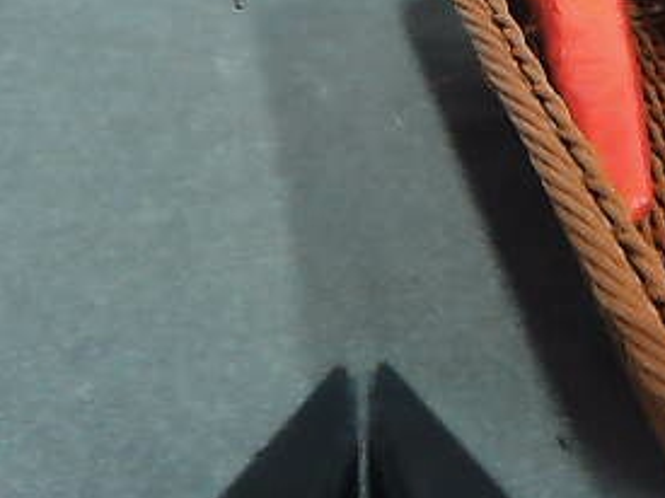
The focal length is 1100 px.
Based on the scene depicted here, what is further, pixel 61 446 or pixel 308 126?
pixel 308 126

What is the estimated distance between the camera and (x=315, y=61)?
0.431m

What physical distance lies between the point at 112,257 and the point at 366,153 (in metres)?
0.097

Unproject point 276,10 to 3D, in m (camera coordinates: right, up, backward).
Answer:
(-0.024, 0.102, -0.465)

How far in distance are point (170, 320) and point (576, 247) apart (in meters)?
0.124

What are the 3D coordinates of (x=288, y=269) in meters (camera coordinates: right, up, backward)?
(-0.013, -0.006, -0.334)

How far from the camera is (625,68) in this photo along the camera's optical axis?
1.114 ft

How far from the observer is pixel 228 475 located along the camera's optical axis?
0.275 meters

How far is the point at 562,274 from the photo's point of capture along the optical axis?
0.331m

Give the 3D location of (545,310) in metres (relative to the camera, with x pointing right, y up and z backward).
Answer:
(0.061, -0.018, -0.319)

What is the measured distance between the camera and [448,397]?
0.293m

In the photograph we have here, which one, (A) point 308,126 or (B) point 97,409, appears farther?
(A) point 308,126

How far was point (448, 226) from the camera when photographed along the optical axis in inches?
13.75

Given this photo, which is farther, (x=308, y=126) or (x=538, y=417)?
(x=308, y=126)

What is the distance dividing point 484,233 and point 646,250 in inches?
4.42

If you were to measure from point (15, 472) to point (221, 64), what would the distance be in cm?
20.1

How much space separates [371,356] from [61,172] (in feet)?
0.434

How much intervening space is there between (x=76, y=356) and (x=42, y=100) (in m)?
0.137

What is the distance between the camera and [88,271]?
33.2 centimetres

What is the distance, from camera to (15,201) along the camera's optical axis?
358 millimetres

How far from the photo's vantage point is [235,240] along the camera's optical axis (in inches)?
13.53
